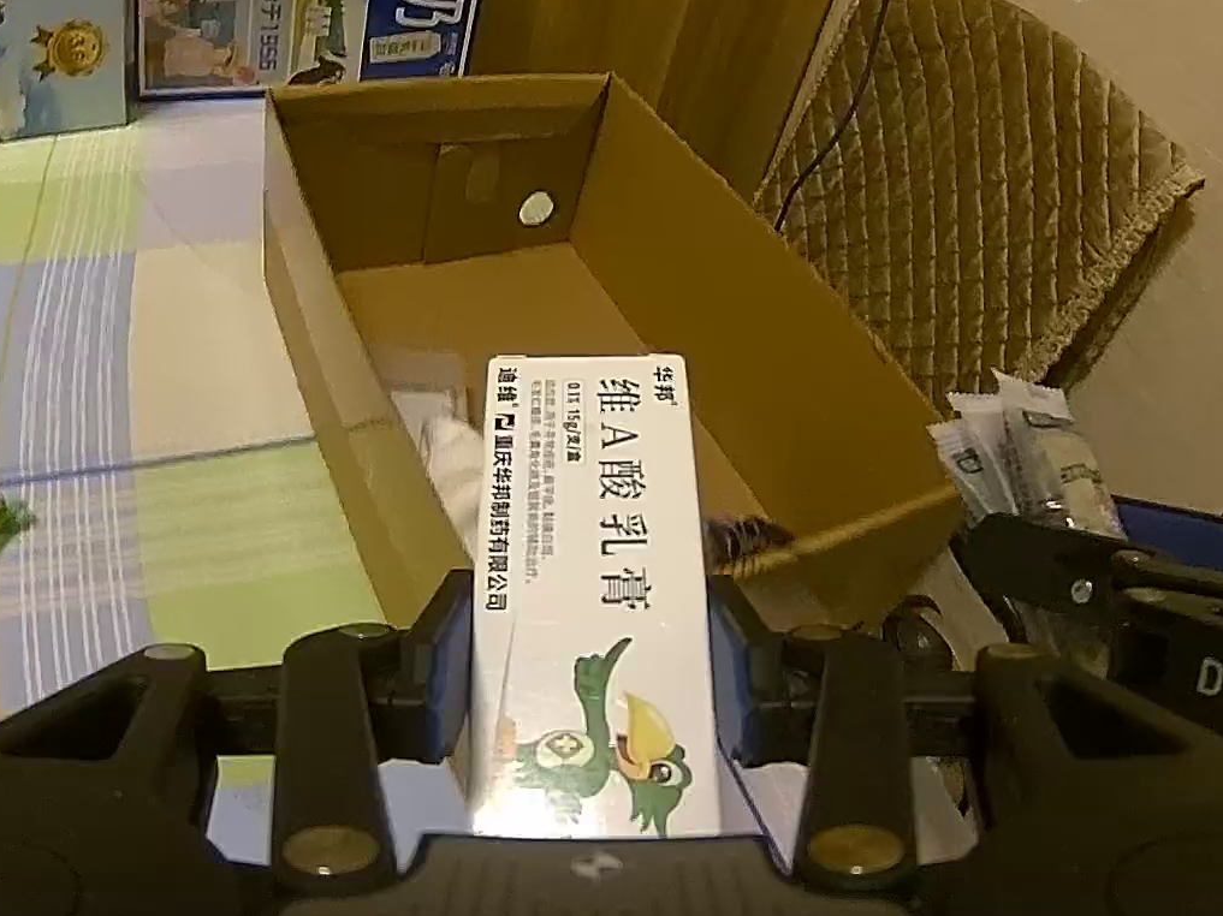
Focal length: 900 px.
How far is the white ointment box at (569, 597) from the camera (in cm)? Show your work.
Real span ≈ 3.7 cm
Edges: (473, 598), (706, 596)
Span in the image = √((706 − 473)² + (598 − 596)²) = 233 px
Distance from the camera = focal length × real span / span in the image = 900 × 3.7 / 233 = 14.3 cm
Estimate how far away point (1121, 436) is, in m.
0.744
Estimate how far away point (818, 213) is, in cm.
94.4
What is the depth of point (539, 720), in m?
0.125
